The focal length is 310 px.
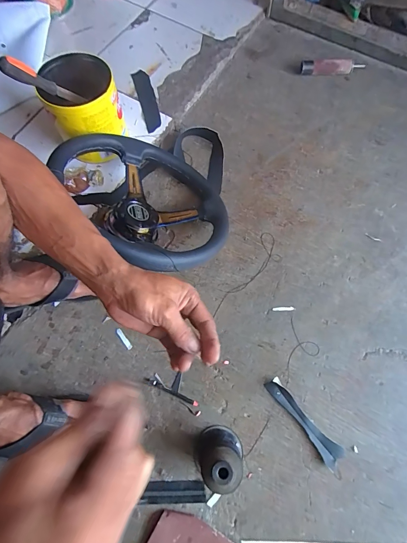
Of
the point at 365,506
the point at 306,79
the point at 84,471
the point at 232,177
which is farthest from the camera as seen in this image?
the point at 306,79

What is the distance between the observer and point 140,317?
340mm

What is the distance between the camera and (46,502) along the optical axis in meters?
0.185

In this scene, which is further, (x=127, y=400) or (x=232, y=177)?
(x=232, y=177)

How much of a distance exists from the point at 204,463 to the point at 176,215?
0.442m

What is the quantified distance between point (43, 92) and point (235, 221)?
449 millimetres

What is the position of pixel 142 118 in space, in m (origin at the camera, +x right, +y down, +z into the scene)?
(-0.150, -0.374, 0.767)

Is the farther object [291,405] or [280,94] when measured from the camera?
[280,94]

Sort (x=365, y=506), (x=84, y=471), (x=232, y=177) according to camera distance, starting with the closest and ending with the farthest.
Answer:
(x=84, y=471) < (x=365, y=506) < (x=232, y=177)

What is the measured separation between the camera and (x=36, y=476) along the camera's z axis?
19.1 cm

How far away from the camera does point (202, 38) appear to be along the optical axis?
84.7cm

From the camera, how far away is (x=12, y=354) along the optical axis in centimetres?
59.2

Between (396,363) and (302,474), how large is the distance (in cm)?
26.5

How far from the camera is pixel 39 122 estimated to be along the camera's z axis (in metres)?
0.768

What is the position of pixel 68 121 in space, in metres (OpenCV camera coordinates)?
(-0.259, -0.288, 0.602)

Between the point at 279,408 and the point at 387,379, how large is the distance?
0.678 feet

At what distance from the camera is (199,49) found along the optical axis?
0.835 meters

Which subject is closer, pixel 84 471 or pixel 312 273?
pixel 84 471

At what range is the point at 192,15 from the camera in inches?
34.42

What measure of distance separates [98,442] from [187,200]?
0.563m

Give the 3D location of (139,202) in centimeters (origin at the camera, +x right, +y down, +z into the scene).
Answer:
(-12.8, -14.0, 63.4)

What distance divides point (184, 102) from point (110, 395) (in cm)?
76.8

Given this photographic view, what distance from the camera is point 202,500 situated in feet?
1.661
